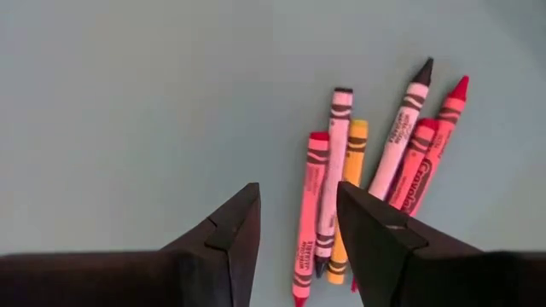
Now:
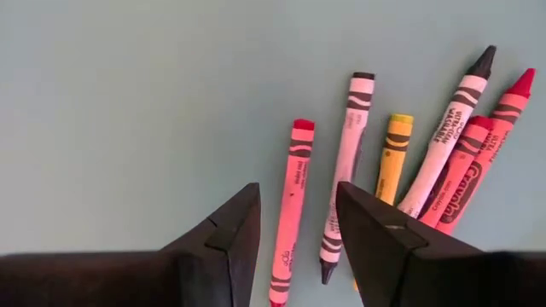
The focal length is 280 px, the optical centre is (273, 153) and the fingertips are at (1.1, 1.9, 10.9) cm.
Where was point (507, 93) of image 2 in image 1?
[448, 97]
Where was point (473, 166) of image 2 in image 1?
[425, 162]
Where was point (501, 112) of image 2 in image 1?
[444, 114]
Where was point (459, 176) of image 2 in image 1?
[413, 172]
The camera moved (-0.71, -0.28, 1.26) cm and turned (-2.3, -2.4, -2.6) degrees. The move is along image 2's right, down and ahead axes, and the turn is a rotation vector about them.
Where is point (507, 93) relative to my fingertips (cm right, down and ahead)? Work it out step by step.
Same point in image 1: (448, 97)
Lens distortion: small
Without the rotation = (448, 97) rotated by (2.3, 2.4, 2.6) degrees = (469, 92)
Disparity in x = 469 - 507 = -38 px
Pixels from centre = 469 - 273 = 196 px
Depth = (focal length · move right - pixels from centre · move ahead) / disparity = (280 · (-0.71) - 196 · 1.26) / (-38) = (-198.8 - 246.96) / (-38) = -445.76 / (-38) = 11.7 cm
Right of the camera ≈ 9.9 cm
Down from the camera ≈ -2.6 cm
Offset = (right, down, depth) - fingertips = (9.9, -2.6, 11.7) - (1.1, 1.9, 10.9) = (8.8, -4.5, 0.8) cm
Would closing now pinch that exact spot? no
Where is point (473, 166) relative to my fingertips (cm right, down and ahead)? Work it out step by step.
Same point in image 1: (425, 162)
Lens distortion: small
Without the rotation = (425, 162) rotated by (2.3, 2.4, 2.6) degrees = (440, 158)
Disparity in x = 440 - 473 = -33 px
Pixels from centre = 440 - 273 = 167 px
Depth = (focal length · move right - pixels from centre · move ahead) / disparity = (280 · (-0.71) - 167 · 1.26) / (-33) = (-198.8 - 210.42) / (-33) = -409.22 / (-33) = 12.4 cm
Right of the camera = (x - centre x) · depth / focal length = (473 - 273) · 12.4 / 280 = 8.9 cm
Down from the camera = (y - centre y) · depth / focal length = (166 - 153) · 12.4 / 280 = 0.6 cm
Offset = (right, down, depth) - fingertips = (8.9, 0.6, 12.4) - (1.1, 1.9, 10.9) = (7.8, -1.3, 1.5) cm
Would closing now pinch that exact spot? no
